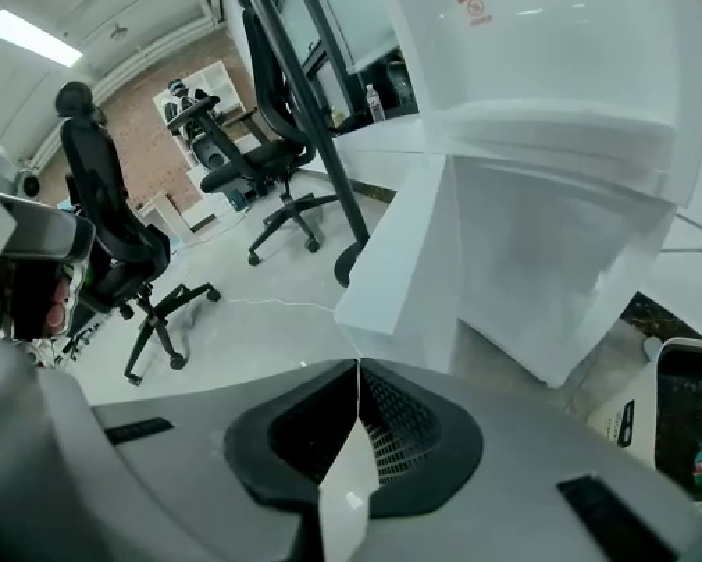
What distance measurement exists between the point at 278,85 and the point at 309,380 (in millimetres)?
1115

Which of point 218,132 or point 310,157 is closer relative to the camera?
point 218,132

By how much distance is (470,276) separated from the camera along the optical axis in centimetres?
34.6

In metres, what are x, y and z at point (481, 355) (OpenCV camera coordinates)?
(0.283, 0.169, 0.406)

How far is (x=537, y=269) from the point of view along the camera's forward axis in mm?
209

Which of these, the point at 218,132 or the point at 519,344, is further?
the point at 218,132

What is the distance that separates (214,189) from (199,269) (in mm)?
949

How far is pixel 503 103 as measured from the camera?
134 mm

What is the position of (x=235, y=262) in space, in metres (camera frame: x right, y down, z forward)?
(-0.757, -0.111, 1.272)

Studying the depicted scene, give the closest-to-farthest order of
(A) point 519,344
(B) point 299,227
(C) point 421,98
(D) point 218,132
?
1. (C) point 421,98
2. (A) point 519,344
3. (D) point 218,132
4. (B) point 299,227

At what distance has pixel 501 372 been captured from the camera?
0.366 m

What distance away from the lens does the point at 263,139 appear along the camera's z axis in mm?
1113

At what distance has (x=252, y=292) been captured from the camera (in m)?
0.935

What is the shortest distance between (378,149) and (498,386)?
0.989m

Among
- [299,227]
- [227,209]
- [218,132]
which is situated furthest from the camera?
[227,209]

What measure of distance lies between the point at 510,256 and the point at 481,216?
68mm

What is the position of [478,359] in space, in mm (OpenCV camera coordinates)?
(275, 177, 405)

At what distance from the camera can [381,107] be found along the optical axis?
1.006 metres

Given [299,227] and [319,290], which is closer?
[319,290]

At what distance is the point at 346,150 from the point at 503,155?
1208 millimetres

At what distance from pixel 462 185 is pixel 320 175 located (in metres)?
2.166

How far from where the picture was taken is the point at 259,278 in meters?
1.000

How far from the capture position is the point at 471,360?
1.346 feet
